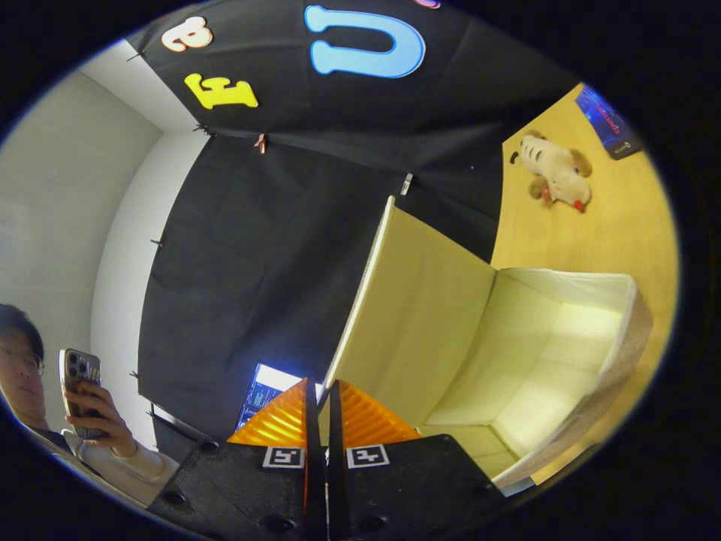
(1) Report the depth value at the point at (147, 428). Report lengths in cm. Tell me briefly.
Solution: From the viewpoint of this photo, the point at (147, 428) is 105.5 cm away.
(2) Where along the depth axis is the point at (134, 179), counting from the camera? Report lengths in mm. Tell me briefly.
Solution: The distance between the lens and the point at (134, 179) is 1456 mm.
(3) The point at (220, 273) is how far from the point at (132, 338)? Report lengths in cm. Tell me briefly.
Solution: The distance separating the point at (132, 338) and the point at (220, 273) is roughly 130.9 cm.
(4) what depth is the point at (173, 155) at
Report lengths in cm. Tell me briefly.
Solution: The distance between the lens and the point at (173, 155) is 147.4 cm.
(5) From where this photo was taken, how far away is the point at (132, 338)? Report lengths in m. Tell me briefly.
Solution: The point at (132, 338) appears at a camera distance of 1.238 m.
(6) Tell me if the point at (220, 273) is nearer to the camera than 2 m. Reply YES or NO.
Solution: YES
